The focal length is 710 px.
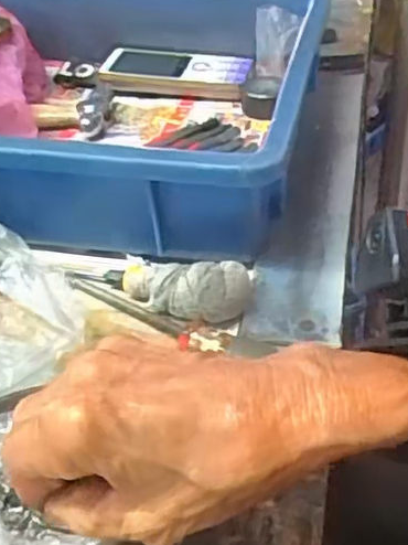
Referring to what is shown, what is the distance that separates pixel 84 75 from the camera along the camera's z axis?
23.75 inches

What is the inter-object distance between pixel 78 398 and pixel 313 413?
7.6 cm

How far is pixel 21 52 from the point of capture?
1.800 feet

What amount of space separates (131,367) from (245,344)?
0.350 feet

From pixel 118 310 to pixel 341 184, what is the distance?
17.5 cm

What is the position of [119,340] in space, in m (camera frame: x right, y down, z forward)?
(-0.030, 0.024, 0.259)

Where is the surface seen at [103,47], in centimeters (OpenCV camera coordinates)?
(-8.5, -19.2, 61.0)

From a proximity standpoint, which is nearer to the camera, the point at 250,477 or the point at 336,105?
the point at 250,477

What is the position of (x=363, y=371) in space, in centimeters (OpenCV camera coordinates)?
(5.6, 3.5, 24.6)

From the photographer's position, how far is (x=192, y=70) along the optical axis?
0.574 meters

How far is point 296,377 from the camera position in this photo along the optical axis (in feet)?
0.802

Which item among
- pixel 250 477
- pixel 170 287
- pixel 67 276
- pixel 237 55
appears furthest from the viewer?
pixel 237 55

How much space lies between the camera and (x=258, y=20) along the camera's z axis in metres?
0.539

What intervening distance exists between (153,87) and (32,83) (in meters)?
0.097

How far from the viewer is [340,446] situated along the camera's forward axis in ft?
0.764

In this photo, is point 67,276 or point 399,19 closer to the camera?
point 67,276

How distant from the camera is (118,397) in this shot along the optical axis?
0.754ft

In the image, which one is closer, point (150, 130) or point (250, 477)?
point (250, 477)

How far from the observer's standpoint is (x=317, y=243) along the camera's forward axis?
0.412m

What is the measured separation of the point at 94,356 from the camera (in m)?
0.245

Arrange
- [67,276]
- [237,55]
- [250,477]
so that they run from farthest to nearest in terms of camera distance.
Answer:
1. [237,55]
2. [67,276]
3. [250,477]

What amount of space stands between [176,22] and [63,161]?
270 millimetres

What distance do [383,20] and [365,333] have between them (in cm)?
43.8
